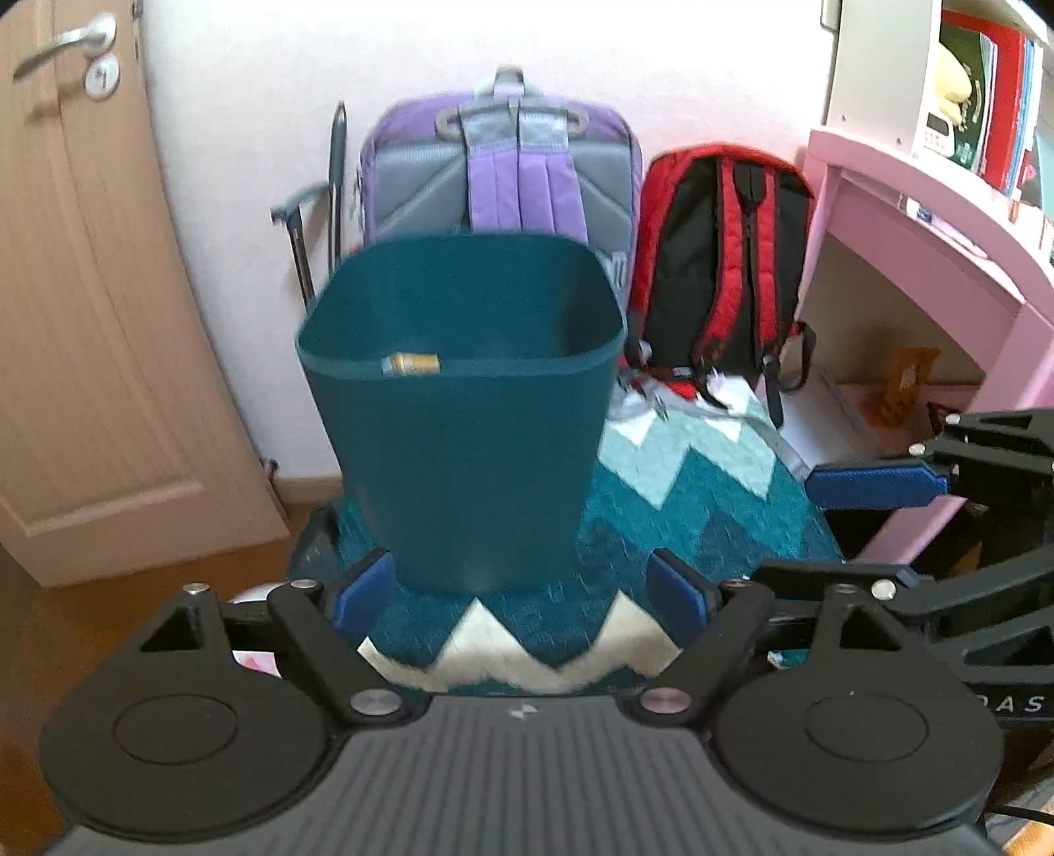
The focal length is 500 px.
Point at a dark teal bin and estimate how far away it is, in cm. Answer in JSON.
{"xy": [466, 467], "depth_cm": 33.2}
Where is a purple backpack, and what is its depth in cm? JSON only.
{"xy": [499, 159], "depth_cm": 43.0}
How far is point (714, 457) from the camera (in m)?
0.622
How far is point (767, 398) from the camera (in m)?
0.715
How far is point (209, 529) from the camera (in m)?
0.862
